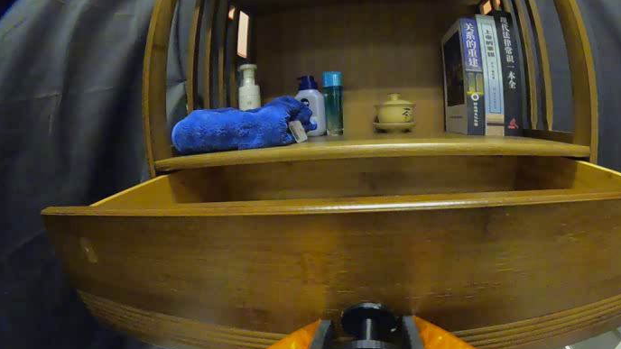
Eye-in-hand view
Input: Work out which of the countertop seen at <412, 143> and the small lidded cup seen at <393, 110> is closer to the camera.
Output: countertop
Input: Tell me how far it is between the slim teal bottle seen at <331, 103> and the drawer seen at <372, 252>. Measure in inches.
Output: 19.4
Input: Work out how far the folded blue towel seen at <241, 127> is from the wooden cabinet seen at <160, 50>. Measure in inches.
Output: 7.6
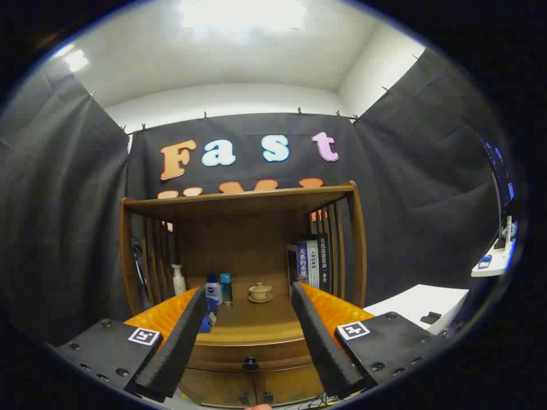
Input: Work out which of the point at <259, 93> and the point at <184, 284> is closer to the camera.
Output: point at <184, 284>
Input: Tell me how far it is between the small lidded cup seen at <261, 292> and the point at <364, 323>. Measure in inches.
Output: 23.6
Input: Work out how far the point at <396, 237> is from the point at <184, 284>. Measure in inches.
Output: 54.3
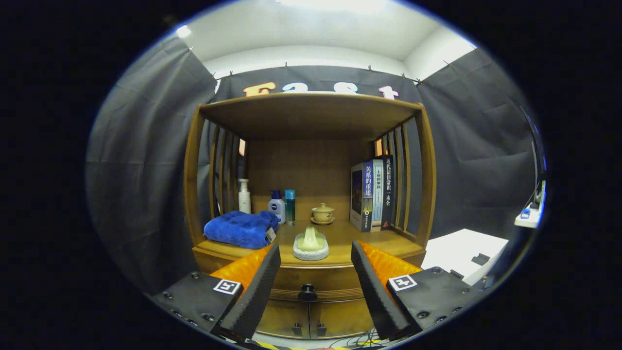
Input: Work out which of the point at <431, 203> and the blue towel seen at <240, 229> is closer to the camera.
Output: point at <431, 203>
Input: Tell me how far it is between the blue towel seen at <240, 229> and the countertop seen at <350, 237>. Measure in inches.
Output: 11.7
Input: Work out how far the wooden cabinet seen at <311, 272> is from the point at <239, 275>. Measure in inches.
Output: 9.5
